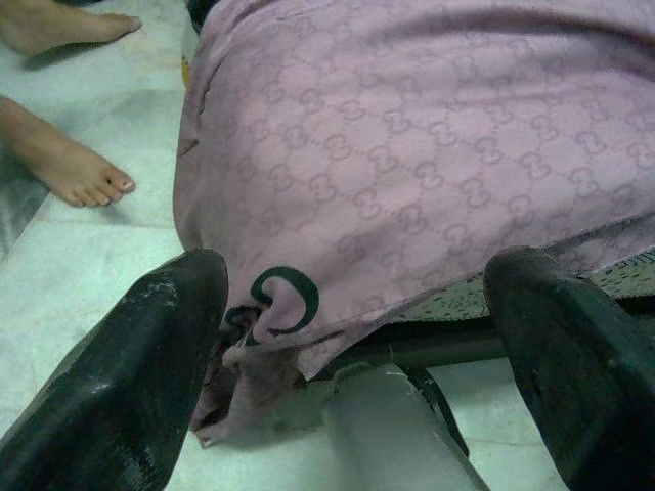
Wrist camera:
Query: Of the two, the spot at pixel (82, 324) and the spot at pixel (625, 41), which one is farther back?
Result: the spot at pixel (82, 324)
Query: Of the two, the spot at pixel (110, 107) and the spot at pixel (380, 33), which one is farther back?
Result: the spot at pixel (110, 107)
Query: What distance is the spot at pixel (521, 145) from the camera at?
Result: 8.2 in
